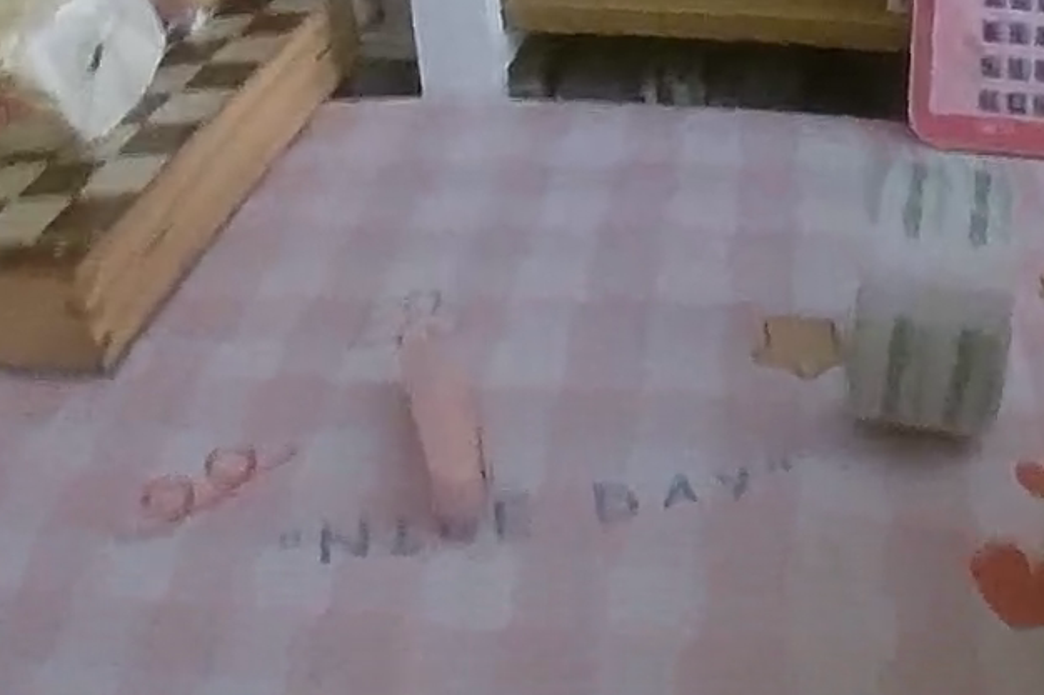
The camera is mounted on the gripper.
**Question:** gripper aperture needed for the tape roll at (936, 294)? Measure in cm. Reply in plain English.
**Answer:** The real-world width of the tape roll at (936, 294) is close to 4.4cm.

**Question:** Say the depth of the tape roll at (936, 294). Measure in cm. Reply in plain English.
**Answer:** The distance from the camera to the tape roll at (936, 294) is 33.9cm.

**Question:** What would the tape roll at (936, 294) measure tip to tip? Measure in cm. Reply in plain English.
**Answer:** From one end to the other, the tape roll at (936, 294) is roughly 8.4cm.

